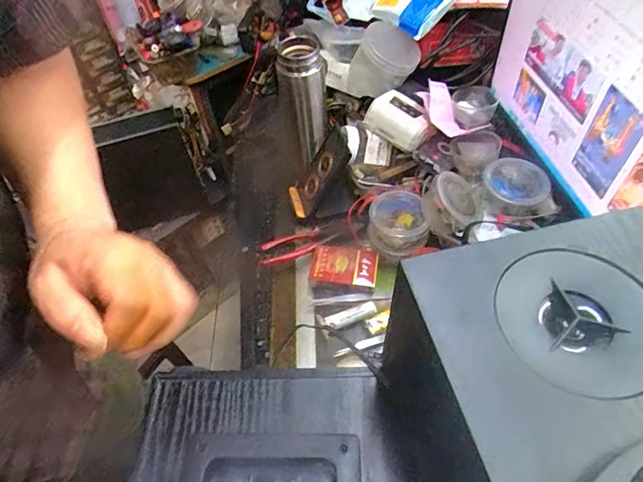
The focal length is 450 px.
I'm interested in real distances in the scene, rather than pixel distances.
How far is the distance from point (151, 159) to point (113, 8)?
36.1 centimetres

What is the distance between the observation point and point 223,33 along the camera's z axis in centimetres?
100.0

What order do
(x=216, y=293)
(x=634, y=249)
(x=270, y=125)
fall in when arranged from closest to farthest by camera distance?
(x=634, y=249) < (x=270, y=125) < (x=216, y=293)

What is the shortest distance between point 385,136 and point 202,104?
585 mm

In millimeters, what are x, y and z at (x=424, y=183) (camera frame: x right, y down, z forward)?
(148, -83, 647)

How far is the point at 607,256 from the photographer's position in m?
0.18

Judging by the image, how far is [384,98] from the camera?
0.63m

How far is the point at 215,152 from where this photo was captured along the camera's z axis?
1134mm

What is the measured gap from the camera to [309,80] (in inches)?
24.70

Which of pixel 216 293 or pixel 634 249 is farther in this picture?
pixel 216 293

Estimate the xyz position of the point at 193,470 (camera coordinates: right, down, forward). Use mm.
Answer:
(-70, 125, 245)

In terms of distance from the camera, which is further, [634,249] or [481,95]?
[481,95]

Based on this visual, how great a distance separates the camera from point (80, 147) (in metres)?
0.40

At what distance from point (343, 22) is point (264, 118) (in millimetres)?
327

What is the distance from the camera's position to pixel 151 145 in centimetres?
116.2

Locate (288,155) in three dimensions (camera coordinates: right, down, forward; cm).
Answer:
(-7.6, -19.8, 103.3)

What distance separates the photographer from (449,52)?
0.67 m

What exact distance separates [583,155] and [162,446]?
0.50 meters

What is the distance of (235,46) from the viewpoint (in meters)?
1.00

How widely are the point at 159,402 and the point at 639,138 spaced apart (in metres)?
0.48

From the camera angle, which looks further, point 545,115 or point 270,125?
point 270,125

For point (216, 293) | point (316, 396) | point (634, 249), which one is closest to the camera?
point (634, 249)

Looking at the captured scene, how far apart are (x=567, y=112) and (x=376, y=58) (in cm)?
26.4
